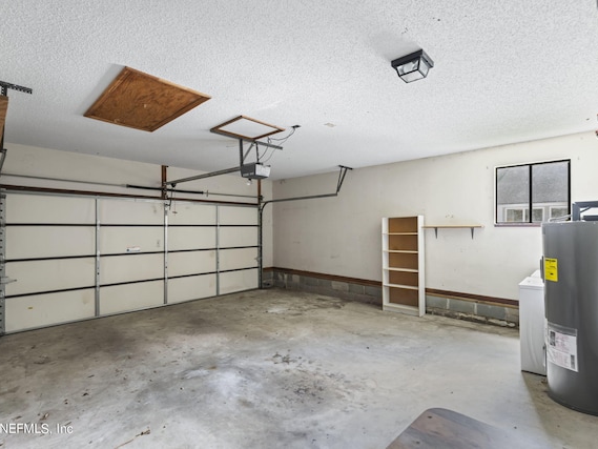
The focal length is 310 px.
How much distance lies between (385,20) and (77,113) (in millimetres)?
3022

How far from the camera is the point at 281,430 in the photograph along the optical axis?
2158 mm

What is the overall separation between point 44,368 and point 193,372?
1.56 metres

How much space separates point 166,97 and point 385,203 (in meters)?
4.12

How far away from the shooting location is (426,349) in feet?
11.8

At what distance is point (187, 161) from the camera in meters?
5.33

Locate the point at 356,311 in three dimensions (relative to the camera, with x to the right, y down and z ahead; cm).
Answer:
(98, 149, 531)

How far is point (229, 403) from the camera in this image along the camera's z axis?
98.3 inches

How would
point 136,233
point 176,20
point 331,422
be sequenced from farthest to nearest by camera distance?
1. point 136,233
2. point 331,422
3. point 176,20

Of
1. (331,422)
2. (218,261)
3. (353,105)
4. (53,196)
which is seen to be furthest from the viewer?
(218,261)

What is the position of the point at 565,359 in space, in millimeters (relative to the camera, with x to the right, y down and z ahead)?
(2051, 1034, 2423)

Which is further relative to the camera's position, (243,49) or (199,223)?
(199,223)

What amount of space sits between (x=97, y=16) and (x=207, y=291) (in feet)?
17.6

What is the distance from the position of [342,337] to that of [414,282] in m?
1.95

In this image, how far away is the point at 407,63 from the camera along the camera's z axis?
213 cm

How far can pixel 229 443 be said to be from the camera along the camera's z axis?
6.66 feet

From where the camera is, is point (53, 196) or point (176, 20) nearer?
point (176, 20)

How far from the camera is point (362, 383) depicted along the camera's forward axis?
2.82 m

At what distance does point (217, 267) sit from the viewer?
256 inches

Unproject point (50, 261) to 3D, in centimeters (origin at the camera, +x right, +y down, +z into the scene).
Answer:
(-369, 55, 454)

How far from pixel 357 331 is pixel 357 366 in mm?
1102

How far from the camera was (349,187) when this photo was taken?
623 centimetres

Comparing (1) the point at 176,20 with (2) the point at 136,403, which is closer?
(1) the point at 176,20
